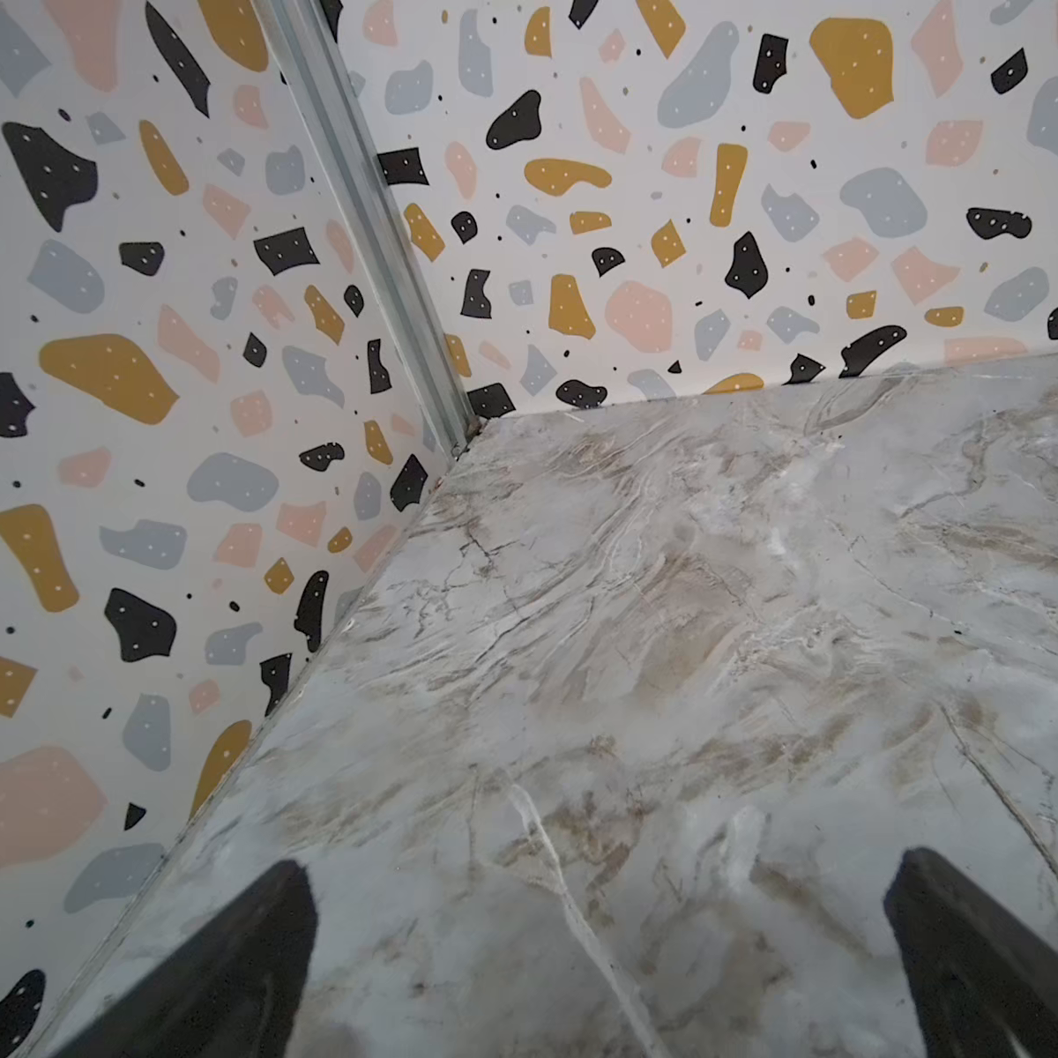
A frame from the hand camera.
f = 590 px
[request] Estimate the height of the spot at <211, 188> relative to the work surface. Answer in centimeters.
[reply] 21.7 centimeters.
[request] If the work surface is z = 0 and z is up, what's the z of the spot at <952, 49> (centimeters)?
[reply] 17.2 centimeters.
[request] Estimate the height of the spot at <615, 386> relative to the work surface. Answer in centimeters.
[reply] 0.0 centimeters.
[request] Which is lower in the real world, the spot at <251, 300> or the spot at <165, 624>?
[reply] The spot at <165, 624>.
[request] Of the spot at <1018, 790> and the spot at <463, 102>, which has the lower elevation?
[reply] The spot at <1018, 790>.
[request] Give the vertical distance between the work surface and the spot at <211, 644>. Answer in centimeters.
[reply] 1.5 centimeters.
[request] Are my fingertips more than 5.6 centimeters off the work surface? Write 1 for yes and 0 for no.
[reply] 1.
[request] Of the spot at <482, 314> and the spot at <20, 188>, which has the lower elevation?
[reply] The spot at <482, 314>.
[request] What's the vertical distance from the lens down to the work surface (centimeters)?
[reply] 21.4 centimeters.
